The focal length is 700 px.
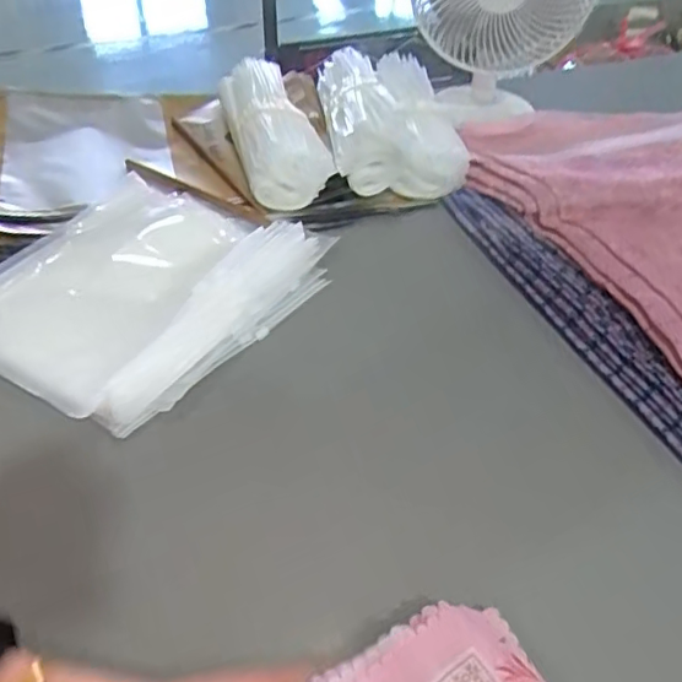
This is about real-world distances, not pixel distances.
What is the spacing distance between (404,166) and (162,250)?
24.7 cm

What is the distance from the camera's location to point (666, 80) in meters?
0.915

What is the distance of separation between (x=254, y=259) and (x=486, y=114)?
0.391 m

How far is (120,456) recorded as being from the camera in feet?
1.622

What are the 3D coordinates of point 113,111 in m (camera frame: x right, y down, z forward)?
(-0.258, -0.261, 0.792)

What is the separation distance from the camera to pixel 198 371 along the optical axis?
528mm

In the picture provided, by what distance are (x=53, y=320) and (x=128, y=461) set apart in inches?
5.78

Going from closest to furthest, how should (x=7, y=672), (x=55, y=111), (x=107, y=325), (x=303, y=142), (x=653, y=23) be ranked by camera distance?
(x=7, y=672) → (x=107, y=325) → (x=303, y=142) → (x=55, y=111) → (x=653, y=23)

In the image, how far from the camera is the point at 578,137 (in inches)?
31.46

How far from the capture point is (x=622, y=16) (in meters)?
1.584

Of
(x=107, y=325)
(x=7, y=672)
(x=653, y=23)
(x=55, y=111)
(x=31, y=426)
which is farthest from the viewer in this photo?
(x=653, y=23)

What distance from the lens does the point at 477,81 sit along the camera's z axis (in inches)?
32.05

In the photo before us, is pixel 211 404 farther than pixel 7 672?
Yes

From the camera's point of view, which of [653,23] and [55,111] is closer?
[55,111]

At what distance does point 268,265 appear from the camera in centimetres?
57.5

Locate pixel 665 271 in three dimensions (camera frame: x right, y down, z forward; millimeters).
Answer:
(265, -57, 570)

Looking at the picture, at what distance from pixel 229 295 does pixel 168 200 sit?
17.0 cm

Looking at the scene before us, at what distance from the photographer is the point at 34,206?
658mm

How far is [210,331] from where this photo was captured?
1.764 ft

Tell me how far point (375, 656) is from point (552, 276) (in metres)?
0.358

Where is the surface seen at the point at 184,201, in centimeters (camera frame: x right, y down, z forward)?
(-15.2, -13.5, 67.8)

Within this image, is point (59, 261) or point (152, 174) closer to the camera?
point (59, 261)

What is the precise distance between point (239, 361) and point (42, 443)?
15.4 cm
